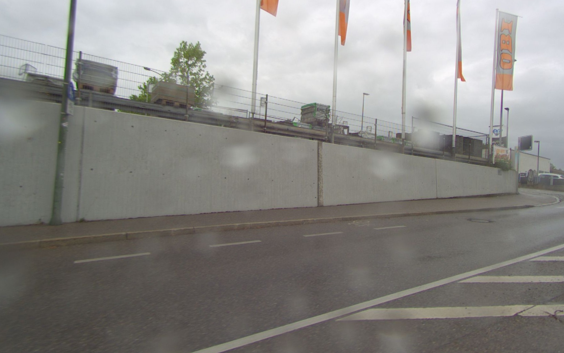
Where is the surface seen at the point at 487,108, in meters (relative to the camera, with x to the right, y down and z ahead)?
(11.75, -3.72, 18.60)

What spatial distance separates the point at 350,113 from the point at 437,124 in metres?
6.18

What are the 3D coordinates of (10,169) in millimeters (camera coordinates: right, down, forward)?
(-5518, -136, 6913)

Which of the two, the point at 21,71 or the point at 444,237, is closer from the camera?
the point at 444,237

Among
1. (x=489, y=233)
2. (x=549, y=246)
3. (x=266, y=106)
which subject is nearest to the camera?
(x=549, y=246)

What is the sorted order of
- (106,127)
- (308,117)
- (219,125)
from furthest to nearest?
(308,117), (219,125), (106,127)

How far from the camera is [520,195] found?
17378 mm

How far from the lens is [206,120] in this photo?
399 inches

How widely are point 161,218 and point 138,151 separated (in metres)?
1.69

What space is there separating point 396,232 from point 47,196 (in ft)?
38.6

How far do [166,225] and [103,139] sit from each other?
2480mm

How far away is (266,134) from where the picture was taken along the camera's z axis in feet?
33.6

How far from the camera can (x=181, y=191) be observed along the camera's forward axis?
28.7 ft

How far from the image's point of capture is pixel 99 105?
782 cm

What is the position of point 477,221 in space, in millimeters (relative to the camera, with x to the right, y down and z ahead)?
(5110, 1133, 8575)

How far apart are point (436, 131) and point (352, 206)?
27.5 ft

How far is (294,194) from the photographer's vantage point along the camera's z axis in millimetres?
10692

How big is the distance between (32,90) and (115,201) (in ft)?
9.39

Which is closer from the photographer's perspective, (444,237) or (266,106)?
(444,237)

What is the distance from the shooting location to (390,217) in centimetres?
917

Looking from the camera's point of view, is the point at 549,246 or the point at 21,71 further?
the point at 21,71

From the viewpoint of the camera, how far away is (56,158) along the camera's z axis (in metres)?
7.03

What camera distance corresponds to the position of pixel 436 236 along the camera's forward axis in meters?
6.98
